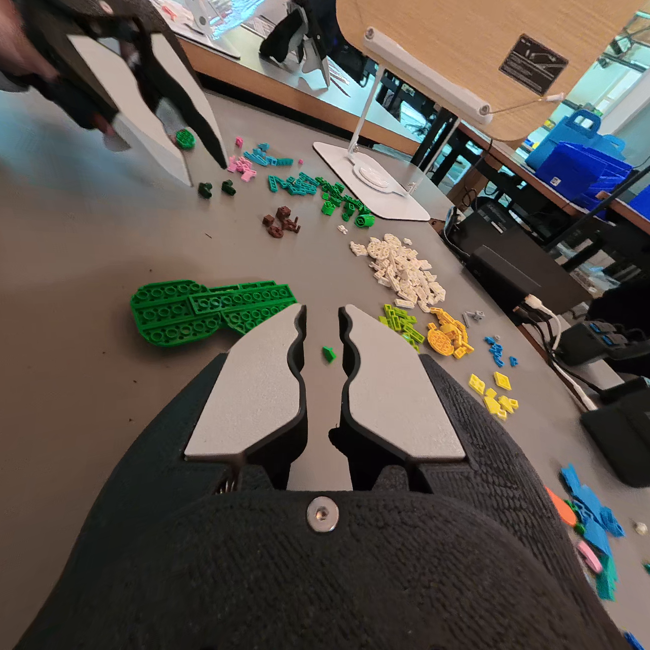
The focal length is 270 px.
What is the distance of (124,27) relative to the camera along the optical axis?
18.9 cm

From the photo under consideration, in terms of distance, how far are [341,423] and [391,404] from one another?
0.050 ft

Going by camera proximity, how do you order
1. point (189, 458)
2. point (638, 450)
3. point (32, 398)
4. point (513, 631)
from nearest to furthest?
point (513, 631), point (189, 458), point (32, 398), point (638, 450)

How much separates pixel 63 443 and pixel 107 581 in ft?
0.413

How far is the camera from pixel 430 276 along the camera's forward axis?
1.206ft

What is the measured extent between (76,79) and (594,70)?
4.804m

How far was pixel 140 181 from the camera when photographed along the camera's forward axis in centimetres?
26.0

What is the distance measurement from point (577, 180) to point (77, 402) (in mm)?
1975

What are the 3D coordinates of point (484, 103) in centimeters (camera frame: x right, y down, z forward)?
(21.4, -29.6, 36.5)

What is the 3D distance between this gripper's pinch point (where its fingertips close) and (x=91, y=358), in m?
0.135

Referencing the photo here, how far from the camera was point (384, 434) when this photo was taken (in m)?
0.068

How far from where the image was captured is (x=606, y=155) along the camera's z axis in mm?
1348

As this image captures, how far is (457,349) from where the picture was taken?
11.54 inches

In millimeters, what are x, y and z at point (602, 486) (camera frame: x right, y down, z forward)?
(264, 154, 260)

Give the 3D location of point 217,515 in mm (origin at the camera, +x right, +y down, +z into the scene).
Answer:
(-20, 35, 50)

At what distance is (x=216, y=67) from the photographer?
0.448 meters

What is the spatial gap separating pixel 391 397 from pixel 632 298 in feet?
6.294

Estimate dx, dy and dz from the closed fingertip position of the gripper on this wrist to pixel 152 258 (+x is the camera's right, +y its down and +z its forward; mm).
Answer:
(-134, -44, 68)

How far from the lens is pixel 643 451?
25.9 cm

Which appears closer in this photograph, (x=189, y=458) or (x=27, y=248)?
(x=189, y=458)

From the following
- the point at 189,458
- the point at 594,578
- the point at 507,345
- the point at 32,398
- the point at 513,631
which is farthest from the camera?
the point at 507,345

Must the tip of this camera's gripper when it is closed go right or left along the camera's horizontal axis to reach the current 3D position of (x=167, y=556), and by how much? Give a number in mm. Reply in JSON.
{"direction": "left", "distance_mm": 25}

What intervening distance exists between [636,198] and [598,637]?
203.3cm

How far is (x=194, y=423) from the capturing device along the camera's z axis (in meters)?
0.071

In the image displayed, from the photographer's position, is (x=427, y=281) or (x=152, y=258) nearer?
(x=152, y=258)

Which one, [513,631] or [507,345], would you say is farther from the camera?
[507,345]

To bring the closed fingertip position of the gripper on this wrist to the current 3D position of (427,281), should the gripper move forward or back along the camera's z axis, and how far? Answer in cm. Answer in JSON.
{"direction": "forward", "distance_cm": 21.4}
